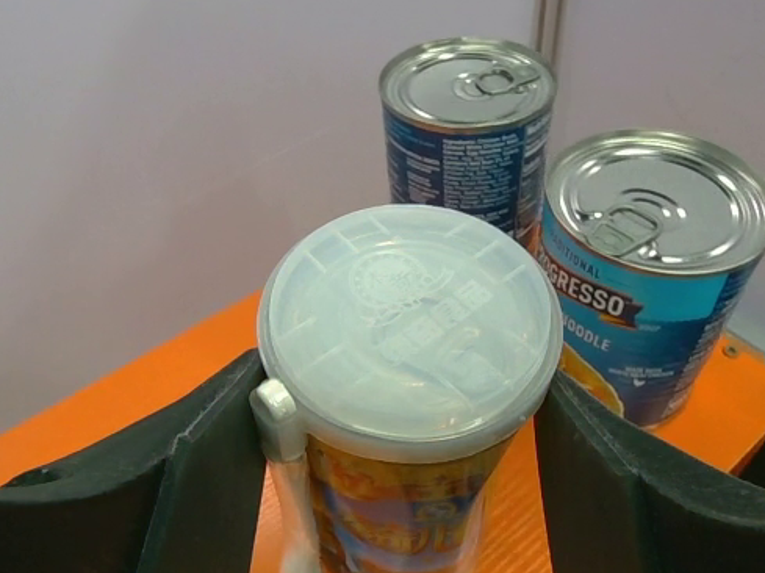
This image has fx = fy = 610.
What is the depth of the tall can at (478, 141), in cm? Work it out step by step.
Physical size ≈ 7.6 cm
Edges: (386, 130), (544, 149)
Apparent size = √((544 − 386)² + (149 − 130)²) = 159 px
Distance = focal length × physical size ÷ apparent size = 610 × 7.6 ÷ 159 = 29.2 cm
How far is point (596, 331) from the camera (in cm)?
24.0
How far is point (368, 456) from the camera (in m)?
0.117
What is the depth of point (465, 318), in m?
0.128
